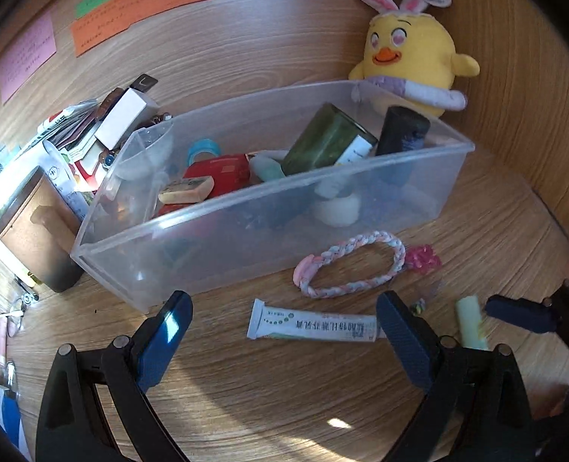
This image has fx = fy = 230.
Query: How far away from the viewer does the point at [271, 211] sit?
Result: 10.9 cm
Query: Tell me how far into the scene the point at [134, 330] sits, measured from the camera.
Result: 13.5 cm
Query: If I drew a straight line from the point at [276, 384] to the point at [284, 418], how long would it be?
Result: 2.1 cm
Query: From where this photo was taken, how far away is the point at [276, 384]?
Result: 10.8 cm
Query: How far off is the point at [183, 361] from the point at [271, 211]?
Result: 11.0 cm
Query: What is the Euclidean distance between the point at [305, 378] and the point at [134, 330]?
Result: 12.6 cm
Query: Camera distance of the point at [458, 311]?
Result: 11.4 cm
